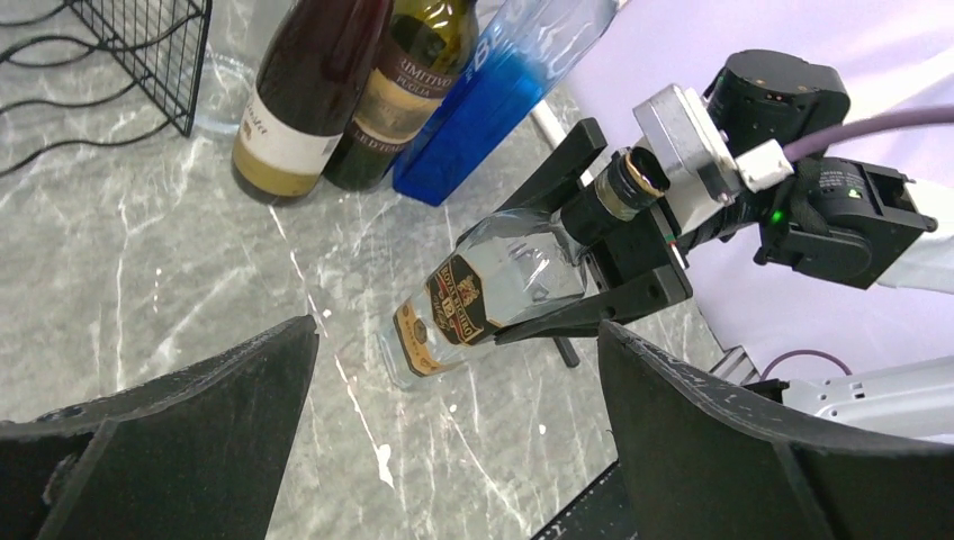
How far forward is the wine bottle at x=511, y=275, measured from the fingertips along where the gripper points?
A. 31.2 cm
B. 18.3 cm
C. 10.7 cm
C. 10.7 cm

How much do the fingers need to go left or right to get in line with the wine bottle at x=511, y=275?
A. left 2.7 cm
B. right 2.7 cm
B. right 2.7 cm

